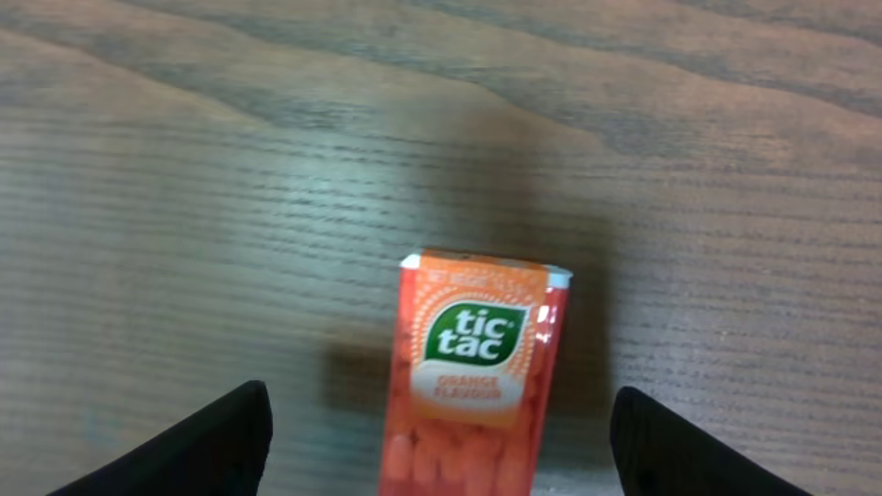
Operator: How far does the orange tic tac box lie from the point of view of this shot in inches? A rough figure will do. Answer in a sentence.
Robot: It's roughly 4in from the lens.
